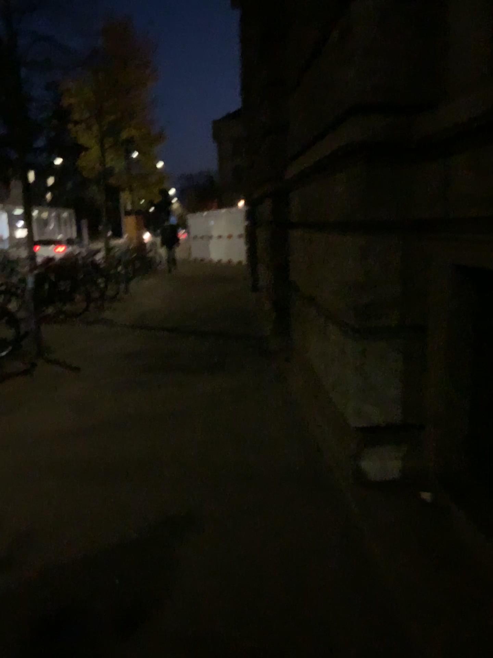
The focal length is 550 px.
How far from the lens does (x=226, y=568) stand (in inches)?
86.7

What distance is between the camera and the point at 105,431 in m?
3.76

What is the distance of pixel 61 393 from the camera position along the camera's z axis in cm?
473

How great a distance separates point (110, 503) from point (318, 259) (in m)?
1.73

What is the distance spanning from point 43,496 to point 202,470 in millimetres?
848

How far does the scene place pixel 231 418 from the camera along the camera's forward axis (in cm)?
387

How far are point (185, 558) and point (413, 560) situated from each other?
914 mm

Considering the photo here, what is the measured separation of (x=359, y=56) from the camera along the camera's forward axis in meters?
2.47

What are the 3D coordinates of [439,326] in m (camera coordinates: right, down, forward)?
(0.90, 0.02, 2.55)

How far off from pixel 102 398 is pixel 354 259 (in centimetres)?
267

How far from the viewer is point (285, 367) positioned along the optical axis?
4.92m

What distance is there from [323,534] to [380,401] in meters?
0.71

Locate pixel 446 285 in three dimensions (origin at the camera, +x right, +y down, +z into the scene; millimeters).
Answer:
(912, -165, 2496)

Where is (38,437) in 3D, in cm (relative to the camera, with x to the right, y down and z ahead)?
(-141, 78, 374)

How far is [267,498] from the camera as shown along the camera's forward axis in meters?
2.72

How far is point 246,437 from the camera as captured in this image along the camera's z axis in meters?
3.53

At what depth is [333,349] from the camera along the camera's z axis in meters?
3.00
